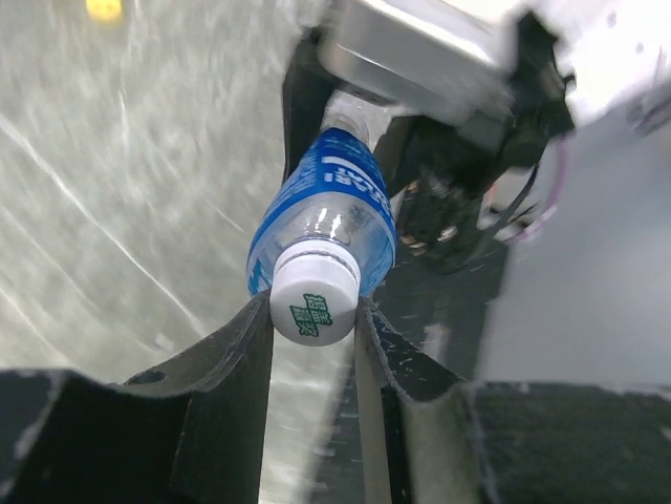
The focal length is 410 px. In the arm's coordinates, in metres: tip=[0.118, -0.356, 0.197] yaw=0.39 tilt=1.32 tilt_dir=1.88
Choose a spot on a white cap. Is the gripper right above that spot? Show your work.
White cap: at (318, 275)
Going straight down, the gripper lands at: (317, 303)
Gap right in the image ≈ -0.006 m
Gap up in the image ≈ 0.000 m
Image right, in the arm's axes = (cos(yaw), sin(yaw)) = (cos(0.39), sin(0.39)) = (0.925, 0.380)
Image up, in the arm's axes = (-sin(yaw), cos(yaw)) = (-0.380, 0.925)
Move = gap right × image right + gap up × image up = -0.006 × (0.925, 0.380) + 0.000 × (-0.380, 0.925) = (-0.006, -0.002) m
Goal = tip + move = (0.118, -0.356) + (-0.006, -0.002) = (0.112, -0.358) m
Distance to move = √((-0.006)² + (-0.002)²) = 0.006 m
Lined up (within 0.02 m)? 0.006 < 0.02, so yes
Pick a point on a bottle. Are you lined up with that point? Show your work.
Bottle: at (322, 249)
Going straight down, the gripper lands at: (317, 303)
Gap right in the image ≈ -0.004 m
Gap up in the image ≈ 0.012 m
Image right, in the arm's axes = (cos(yaw), sin(yaw)) = (cos(0.39), sin(0.39)) = (0.925, 0.380)
Image up, in the arm's axes = (-sin(yaw), cos(yaw)) = (-0.380, 0.925)
Move = gap right × image right + gap up × image up = -0.004 × (0.925, 0.380) + 0.012 × (-0.380, 0.925) = (-0.008, 0.010) m
Goal = tip + move = (0.118, -0.356) + (-0.008, 0.010) = (0.110, -0.346) m
Distance to move = √((-0.008)² + 0.010²) = 0.013 m
Lined up (within 0.02 m)? 0.013 < 0.02, so yes
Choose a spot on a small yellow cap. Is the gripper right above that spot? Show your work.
Small yellow cap: at (108, 15)
Going straight down, the gripper lands at: (317, 303)
Gap right in the image ≈ -0.163 m
Gap up in the image ≈ 0.304 m
Image right, in the arm's axes = (cos(yaw), sin(yaw)) = (cos(0.39), sin(0.39)) = (0.925, 0.380)
Image up, in the arm's axes = (-sin(yaw), cos(yaw)) = (-0.380, 0.925)
Move = gap right × image right + gap up × image up = -0.163 × (0.925, 0.380) + 0.304 × (-0.380, 0.925) = (-0.266, 0.219) m
Goal = tip + move = (0.118, -0.356) + (-0.266, 0.219) = (-0.148, -0.137) m
Distance to move = √((-0.266)² + 0.219²) = 0.345 m
Lined up (within 0.02 m)? 0.345 ≥ 0.02, so no
